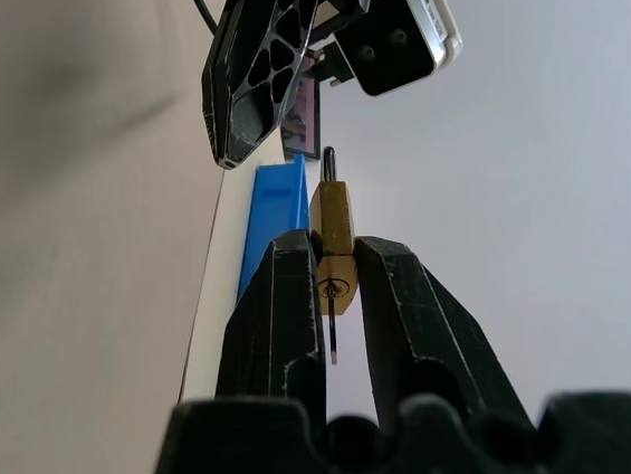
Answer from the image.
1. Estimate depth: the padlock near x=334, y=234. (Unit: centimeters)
The camera is 10.5 centimeters from the padlock near x=334, y=234.
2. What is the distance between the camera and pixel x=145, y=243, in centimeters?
That's 26.1 centimeters.
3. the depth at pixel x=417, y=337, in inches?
Pixel x=417, y=337 sits about 2.6 inches away.
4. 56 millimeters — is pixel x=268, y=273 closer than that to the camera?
No
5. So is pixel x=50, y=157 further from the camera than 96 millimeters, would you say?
Yes
